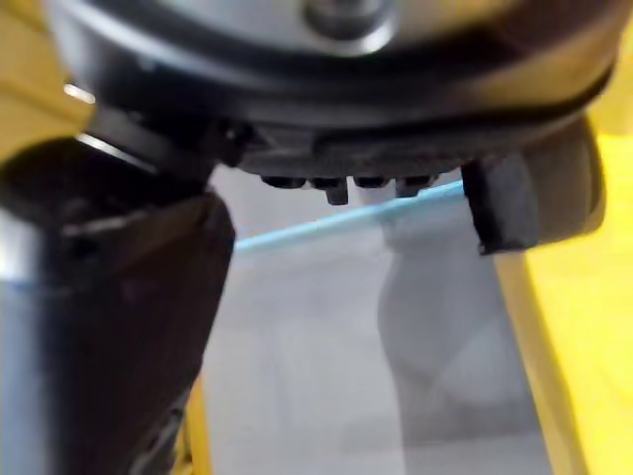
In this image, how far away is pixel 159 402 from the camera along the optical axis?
0.202 feet

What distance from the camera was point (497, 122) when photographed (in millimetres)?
56

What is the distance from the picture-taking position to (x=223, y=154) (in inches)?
2.42

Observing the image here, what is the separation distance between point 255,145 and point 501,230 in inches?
4.63

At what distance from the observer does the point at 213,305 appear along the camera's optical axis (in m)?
0.067

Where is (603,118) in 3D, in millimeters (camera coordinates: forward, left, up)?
(171, -162, 73)

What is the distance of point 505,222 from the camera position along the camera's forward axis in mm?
132

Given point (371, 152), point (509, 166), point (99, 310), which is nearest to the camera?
point (99, 310)

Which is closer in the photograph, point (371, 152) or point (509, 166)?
point (371, 152)

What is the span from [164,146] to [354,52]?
3.6cm

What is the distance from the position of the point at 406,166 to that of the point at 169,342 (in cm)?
6.5

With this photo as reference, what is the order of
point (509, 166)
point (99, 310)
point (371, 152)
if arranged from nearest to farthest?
1. point (99, 310)
2. point (371, 152)
3. point (509, 166)

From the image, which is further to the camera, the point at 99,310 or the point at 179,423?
the point at 179,423

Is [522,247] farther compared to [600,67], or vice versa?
[522,247]

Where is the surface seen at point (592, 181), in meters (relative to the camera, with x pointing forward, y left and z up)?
(0.146, -0.132, 0.030)

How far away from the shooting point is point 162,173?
54mm

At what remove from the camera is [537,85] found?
5.1 centimetres

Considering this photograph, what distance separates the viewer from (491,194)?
0.428 ft

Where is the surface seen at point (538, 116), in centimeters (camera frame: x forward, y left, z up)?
(5.6, -4.0, 2.4)

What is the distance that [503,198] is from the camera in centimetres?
12.8

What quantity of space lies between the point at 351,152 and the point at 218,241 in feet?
0.113

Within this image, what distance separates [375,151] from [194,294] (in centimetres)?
4.8

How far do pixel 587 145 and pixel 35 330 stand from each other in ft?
0.604
